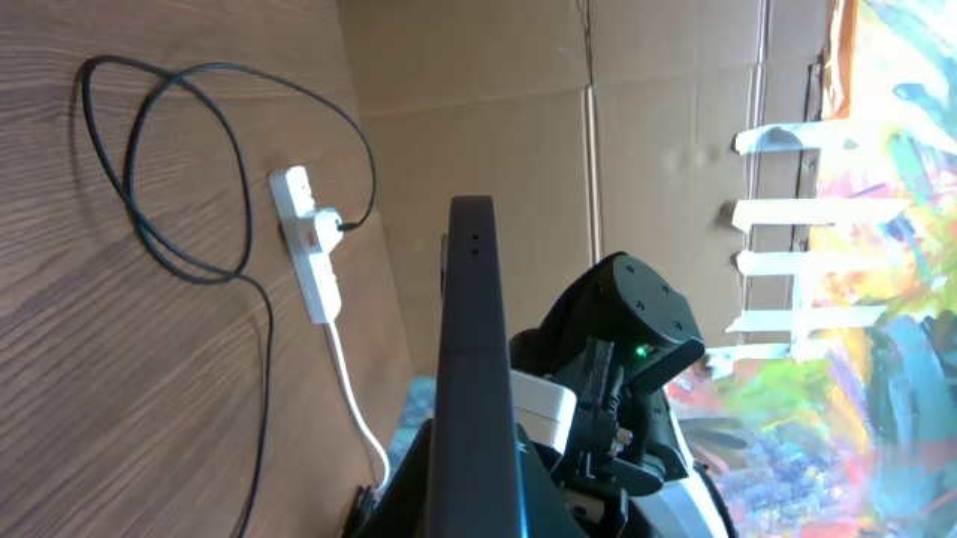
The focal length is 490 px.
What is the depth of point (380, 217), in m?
1.001
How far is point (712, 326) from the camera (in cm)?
104.1
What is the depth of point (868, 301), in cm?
100.6
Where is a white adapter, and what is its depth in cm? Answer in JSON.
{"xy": [310, 224], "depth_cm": 58.4}
